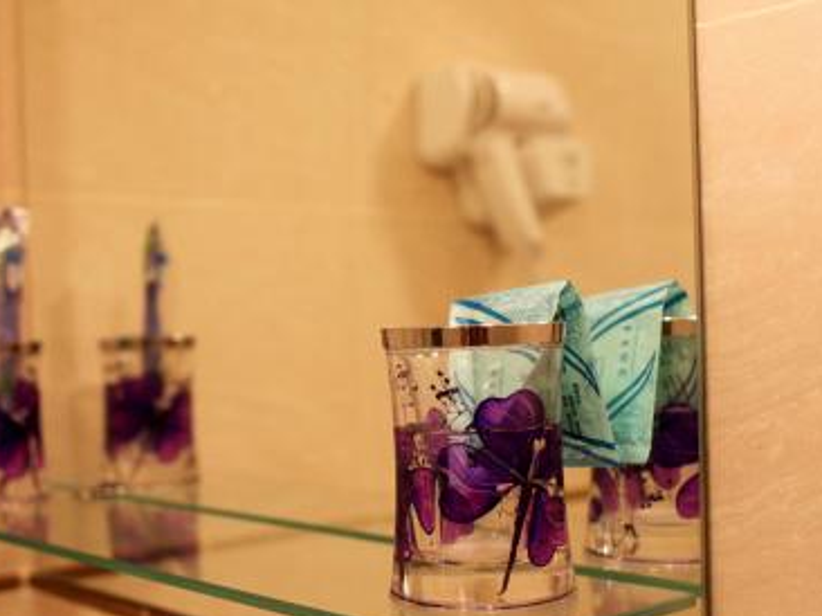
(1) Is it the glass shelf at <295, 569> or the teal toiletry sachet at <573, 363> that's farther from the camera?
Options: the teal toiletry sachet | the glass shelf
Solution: the glass shelf
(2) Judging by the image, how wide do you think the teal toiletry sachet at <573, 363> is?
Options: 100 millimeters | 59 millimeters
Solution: 59 millimeters
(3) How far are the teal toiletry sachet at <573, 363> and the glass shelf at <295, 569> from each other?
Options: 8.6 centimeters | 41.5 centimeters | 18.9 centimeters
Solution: 18.9 centimeters
